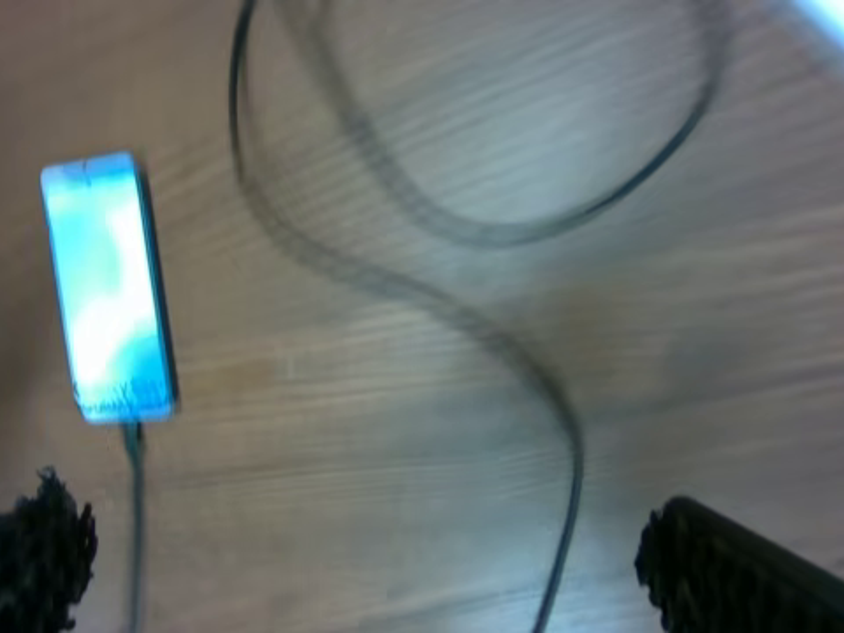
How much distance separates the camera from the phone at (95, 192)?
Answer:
35.6 cm.
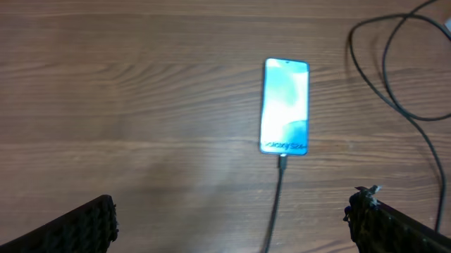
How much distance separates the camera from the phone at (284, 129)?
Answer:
36.0 cm.
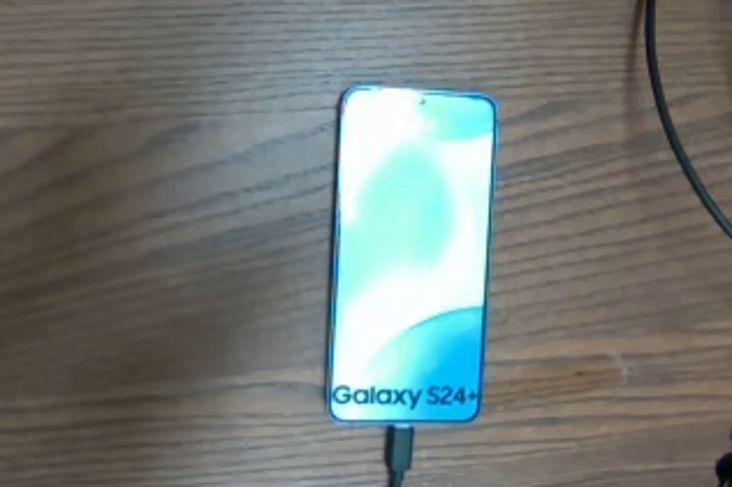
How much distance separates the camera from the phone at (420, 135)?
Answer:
35.3 cm.
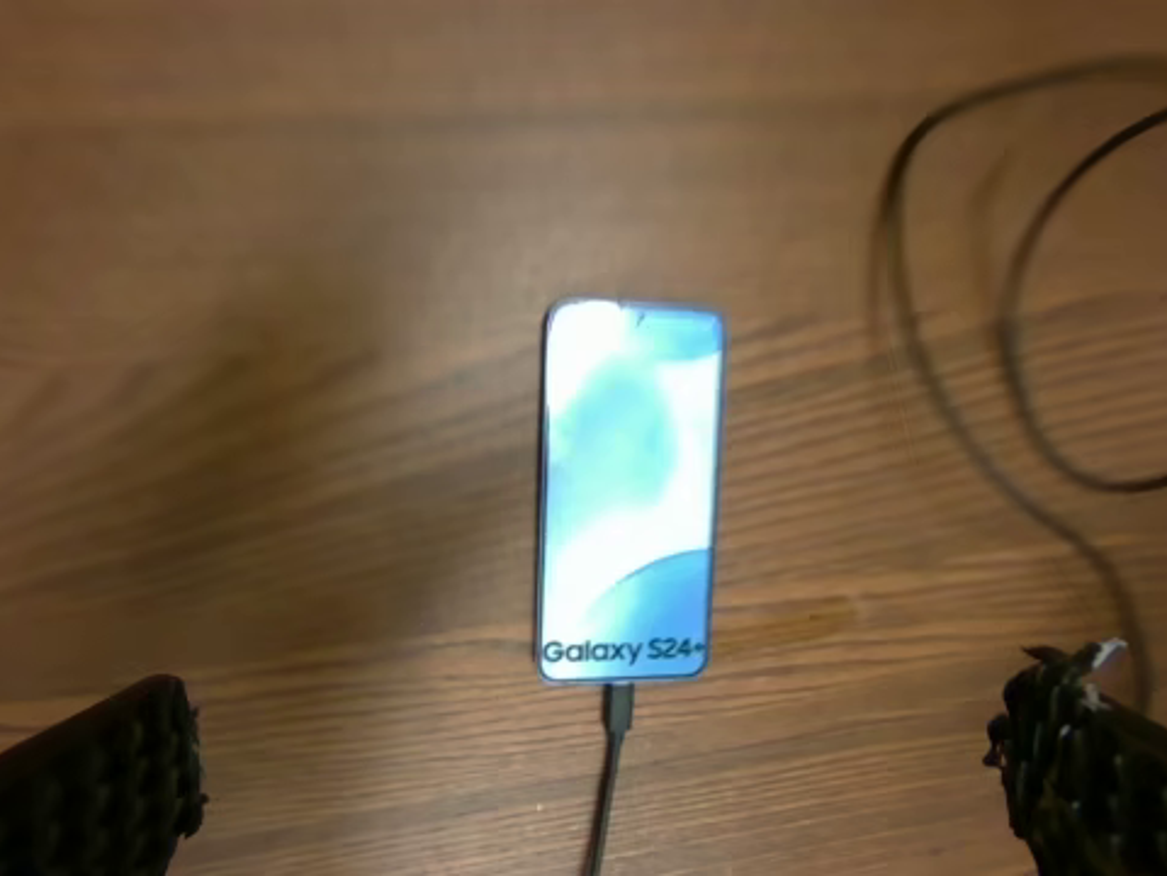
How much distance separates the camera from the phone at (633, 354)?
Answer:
32.5 cm.
